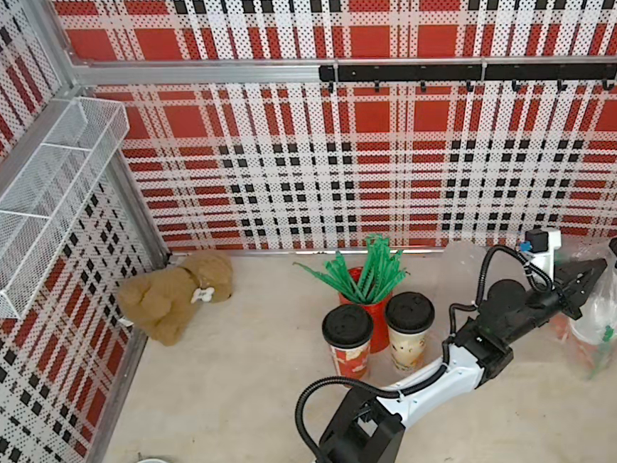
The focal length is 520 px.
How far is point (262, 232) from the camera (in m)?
1.24
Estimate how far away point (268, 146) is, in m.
1.06
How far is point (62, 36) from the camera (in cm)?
86.6
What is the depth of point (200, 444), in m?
0.94
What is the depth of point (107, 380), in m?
1.05
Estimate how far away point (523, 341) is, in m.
0.83
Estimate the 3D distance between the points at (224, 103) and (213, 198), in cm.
23.8
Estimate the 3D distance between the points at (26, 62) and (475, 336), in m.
0.83
